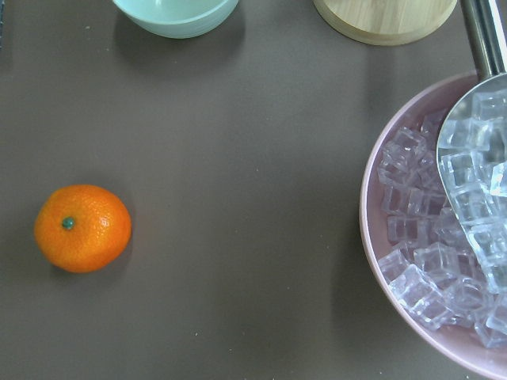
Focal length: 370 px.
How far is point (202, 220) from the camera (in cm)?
33.7
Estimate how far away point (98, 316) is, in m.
0.32
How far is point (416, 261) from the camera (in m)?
0.27
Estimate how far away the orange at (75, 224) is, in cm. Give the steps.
Actual span ≈ 7.2 cm
Edge pixels: (40, 209), (125, 247)
Apparent span = √((125 − 40)² + (247 − 209)²) = 93 px
Distance = focal length × actual span ÷ apparent span = 370 × 7.2 ÷ 93 = 28.6 cm
